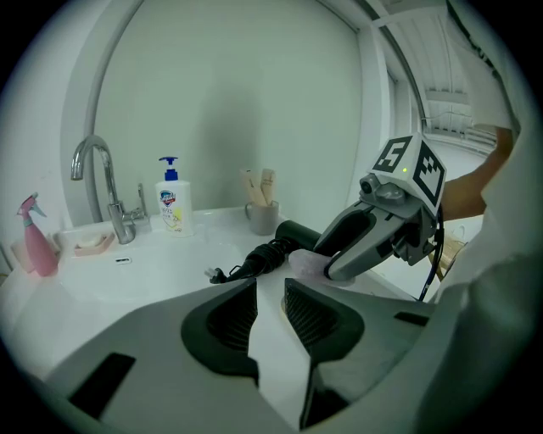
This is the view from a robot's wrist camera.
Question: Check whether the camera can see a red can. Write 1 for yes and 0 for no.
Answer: 0

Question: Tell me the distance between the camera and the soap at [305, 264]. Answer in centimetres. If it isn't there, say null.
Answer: 14.3

